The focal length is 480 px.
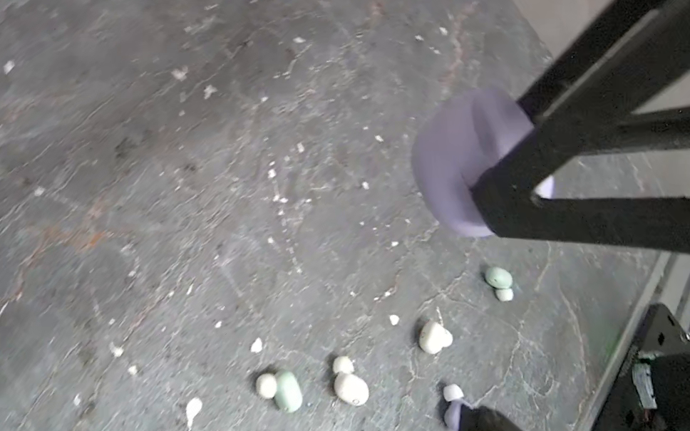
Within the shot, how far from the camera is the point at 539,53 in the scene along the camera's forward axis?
2.176 feet

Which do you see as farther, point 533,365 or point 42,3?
point 533,365

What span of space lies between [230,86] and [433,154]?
23.2 cm

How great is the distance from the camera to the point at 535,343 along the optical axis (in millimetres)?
453

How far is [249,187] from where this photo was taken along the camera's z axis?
327mm

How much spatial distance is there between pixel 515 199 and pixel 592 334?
410 mm

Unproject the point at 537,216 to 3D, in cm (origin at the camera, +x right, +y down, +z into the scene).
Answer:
(4.9, -0.1, 14.4)

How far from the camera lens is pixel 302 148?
0.369 m

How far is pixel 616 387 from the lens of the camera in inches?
19.10

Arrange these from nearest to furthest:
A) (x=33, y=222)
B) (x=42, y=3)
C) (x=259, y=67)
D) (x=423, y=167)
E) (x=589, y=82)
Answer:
(x=589, y=82) < (x=423, y=167) < (x=33, y=222) < (x=42, y=3) < (x=259, y=67)

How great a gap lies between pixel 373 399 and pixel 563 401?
19.1cm

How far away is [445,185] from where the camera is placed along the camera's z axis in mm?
155

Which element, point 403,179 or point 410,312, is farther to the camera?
point 403,179

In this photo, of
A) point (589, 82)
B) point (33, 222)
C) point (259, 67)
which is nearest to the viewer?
point (589, 82)

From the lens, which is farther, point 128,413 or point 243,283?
point 243,283

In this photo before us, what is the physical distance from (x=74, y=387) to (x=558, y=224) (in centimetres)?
22.1

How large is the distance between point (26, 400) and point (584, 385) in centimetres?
43.3

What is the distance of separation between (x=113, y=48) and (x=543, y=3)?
0.622m

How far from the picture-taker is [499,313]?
1.440ft

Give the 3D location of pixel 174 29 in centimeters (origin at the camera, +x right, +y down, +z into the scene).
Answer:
(-12.8, -13.1, 33.1)

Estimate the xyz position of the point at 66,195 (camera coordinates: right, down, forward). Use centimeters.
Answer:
(-16.0, -1.0, 24.7)

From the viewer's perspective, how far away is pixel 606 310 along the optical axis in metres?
0.531

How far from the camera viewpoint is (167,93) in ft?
1.019
